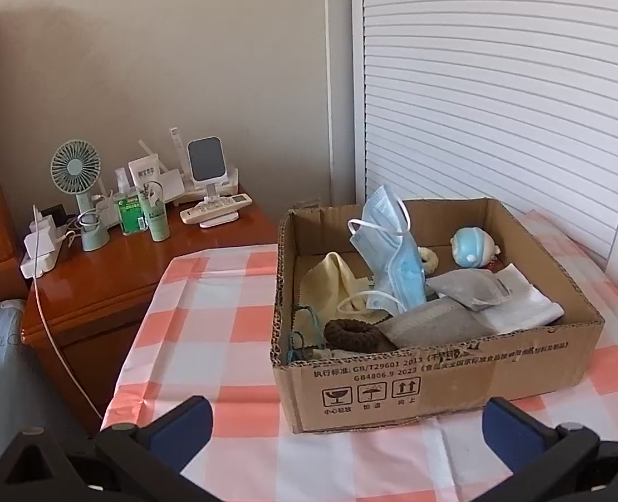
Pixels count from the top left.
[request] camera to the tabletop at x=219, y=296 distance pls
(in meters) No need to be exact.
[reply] The depth is 0.46 meters.
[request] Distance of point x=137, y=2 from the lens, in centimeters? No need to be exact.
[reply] I'd say 74 centimeters.
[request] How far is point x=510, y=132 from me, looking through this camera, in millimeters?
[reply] About 600 millimeters from the camera.
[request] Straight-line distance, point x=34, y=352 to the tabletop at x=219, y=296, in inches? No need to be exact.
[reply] Roughly 16 inches in a straight line.
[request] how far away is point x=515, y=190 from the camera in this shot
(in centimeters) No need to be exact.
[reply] It's about 63 centimeters away.
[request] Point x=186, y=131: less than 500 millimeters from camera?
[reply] No
